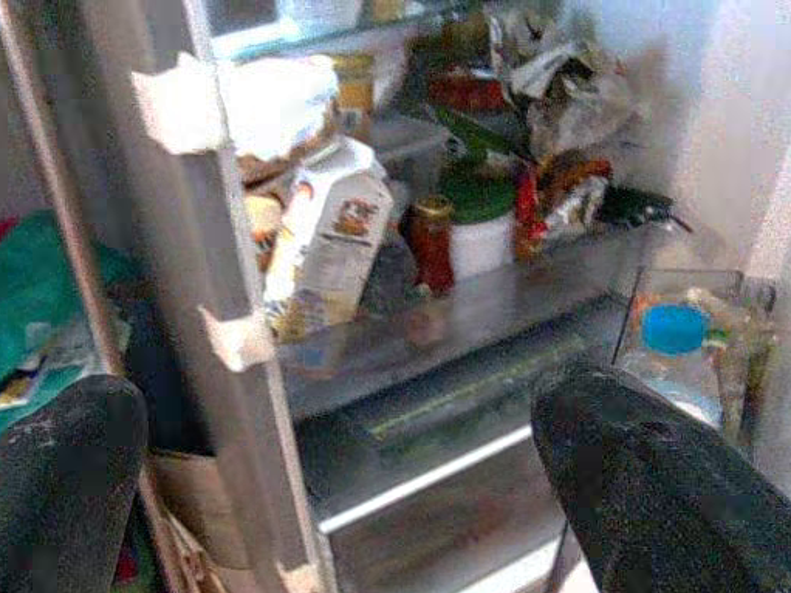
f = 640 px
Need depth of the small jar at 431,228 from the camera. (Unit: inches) Looks like 24.9 inches.
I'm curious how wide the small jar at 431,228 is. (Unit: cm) 4.1 centimeters wide.
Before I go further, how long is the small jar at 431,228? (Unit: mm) It's about 98 millimeters long.
